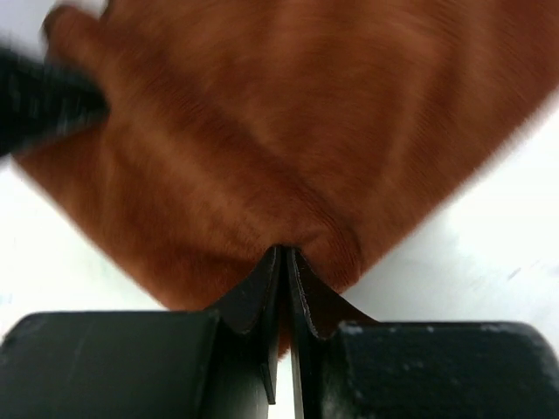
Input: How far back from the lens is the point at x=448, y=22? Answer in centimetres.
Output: 11.6 centimetres
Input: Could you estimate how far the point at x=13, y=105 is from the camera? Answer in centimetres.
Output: 12.0 centimetres
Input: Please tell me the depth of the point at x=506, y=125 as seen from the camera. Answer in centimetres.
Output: 11.8 centimetres
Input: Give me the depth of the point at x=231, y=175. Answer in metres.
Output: 0.149 metres
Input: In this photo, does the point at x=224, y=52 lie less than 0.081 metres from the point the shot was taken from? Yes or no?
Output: no
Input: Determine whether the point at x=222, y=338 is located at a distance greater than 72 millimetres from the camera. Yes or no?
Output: no
